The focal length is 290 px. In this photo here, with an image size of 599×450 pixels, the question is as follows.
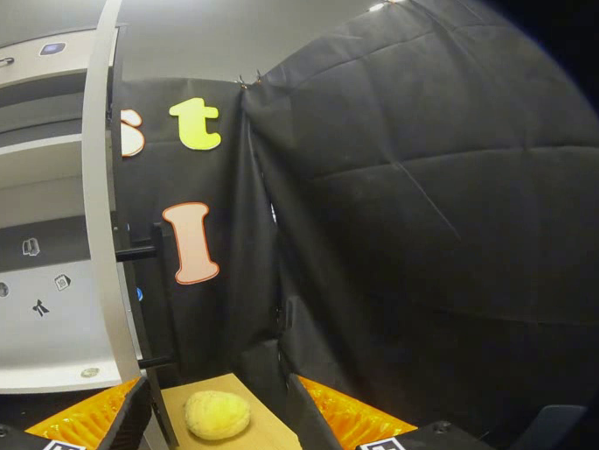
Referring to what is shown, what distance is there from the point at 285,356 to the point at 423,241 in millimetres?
729

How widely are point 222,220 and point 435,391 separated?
0.94 meters

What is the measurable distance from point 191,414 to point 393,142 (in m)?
0.90

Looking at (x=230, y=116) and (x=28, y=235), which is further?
(x=230, y=116)

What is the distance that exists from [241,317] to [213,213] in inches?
17.65

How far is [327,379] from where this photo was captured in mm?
883

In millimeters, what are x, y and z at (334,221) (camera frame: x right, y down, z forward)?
(107, -12, 852)

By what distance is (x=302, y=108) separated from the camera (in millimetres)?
891

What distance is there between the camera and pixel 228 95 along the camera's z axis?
1099 millimetres

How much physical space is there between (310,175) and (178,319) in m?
0.69

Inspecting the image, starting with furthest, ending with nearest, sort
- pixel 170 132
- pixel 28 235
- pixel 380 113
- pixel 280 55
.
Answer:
1. pixel 280 55
2. pixel 170 132
3. pixel 380 113
4. pixel 28 235

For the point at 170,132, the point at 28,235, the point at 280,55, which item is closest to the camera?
the point at 28,235

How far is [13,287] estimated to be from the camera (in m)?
0.38

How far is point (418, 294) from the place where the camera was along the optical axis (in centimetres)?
65.0

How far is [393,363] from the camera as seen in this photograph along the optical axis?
70.0cm

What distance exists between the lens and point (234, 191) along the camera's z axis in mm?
1050

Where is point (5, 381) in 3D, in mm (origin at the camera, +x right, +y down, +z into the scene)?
(-550, 336, 232)

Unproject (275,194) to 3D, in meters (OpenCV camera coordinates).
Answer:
(-0.088, -0.129, 1.057)

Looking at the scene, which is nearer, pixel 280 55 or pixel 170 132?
pixel 170 132

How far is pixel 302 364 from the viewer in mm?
949

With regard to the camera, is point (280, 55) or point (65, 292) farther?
point (280, 55)

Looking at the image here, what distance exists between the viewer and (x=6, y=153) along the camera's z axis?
0.23 metres

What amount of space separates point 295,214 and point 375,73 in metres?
0.60
